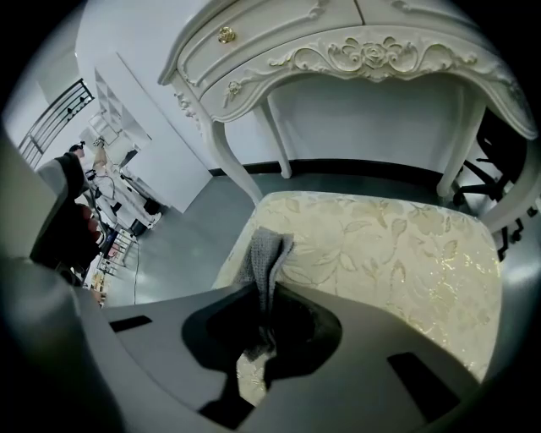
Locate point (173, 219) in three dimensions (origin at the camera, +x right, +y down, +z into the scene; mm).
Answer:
(-1161, 11, 1358)

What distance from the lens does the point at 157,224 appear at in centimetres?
153.1

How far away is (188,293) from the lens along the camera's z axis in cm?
74.1

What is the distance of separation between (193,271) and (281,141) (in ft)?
3.486

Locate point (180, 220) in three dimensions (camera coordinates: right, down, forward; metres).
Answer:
(-0.985, 0.019, 1.267)

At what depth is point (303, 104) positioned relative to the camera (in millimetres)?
489

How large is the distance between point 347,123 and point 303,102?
0.230 metres

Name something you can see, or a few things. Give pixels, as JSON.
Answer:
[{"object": "seat", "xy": [396, 254]}, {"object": "cloth", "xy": [263, 245]}, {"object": "ornate white dressing table", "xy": [355, 51]}]

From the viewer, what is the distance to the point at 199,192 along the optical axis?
4.578 ft

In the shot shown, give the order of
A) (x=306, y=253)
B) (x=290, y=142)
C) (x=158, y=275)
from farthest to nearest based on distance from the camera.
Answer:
1. (x=158, y=275)
2. (x=290, y=142)
3. (x=306, y=253)

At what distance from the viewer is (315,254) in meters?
0.110

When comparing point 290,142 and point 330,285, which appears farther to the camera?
point 290,142

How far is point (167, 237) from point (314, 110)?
171.3 cm

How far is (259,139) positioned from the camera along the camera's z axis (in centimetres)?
78.8

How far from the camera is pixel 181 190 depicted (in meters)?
1.228

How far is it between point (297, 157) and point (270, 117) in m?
0.313

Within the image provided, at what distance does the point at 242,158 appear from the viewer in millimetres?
1023

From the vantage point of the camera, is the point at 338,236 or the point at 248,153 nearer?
the point at 338,236
